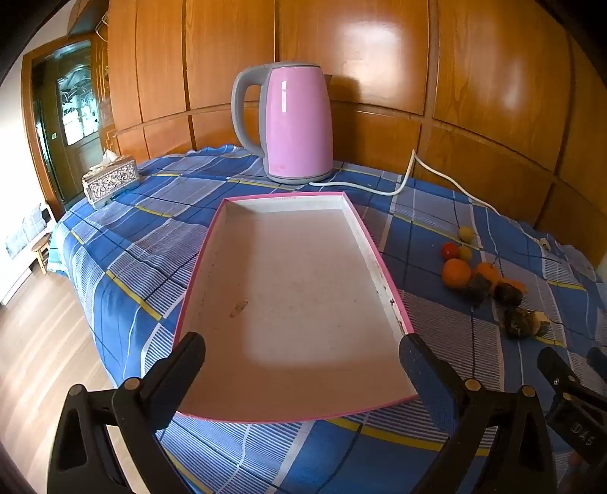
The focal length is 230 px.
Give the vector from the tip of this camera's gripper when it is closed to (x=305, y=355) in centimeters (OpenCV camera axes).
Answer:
(0.4, 4.0, 5.3)

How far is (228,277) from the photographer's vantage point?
250mm

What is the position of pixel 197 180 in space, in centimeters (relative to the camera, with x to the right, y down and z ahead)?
(-25.0, -20.1, 49.4)

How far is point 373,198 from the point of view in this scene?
15.53 inches

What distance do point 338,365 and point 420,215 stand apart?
0.309m

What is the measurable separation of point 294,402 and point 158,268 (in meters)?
0.229

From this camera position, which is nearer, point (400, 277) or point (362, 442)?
point (362, 442)

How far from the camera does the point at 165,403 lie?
0.062 meters

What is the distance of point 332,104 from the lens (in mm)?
478

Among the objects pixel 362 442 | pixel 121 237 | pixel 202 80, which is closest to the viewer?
pixel 362 442

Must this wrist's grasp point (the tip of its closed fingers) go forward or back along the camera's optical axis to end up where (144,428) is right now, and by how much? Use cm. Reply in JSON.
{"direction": "back", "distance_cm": 8.8}

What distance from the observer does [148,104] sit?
0.675m

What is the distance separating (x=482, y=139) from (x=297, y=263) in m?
0.518

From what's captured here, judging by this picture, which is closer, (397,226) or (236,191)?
(397,226)

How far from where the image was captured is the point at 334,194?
343mm

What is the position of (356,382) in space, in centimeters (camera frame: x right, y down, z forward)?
(4.3, 9.3, 16.4)

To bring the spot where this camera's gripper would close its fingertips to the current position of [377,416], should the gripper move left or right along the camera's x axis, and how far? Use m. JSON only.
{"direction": "right", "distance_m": 0.058}

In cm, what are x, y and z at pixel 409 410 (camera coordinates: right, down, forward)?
(8.5, 11.5, 14.4)

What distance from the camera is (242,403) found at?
5.96 inches

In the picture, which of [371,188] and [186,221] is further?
[371,188]

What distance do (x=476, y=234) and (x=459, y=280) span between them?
0.196 meters

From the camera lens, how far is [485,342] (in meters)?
0.184

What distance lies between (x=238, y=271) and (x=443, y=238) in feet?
1.009

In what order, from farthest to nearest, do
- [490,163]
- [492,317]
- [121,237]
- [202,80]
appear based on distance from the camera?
[202,80]
[490,163]
[121,237]
[492,317]

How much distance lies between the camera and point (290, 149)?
0.393 metres

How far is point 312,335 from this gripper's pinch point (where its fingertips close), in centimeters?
7.3

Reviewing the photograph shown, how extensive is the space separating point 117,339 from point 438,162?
2.292 ft
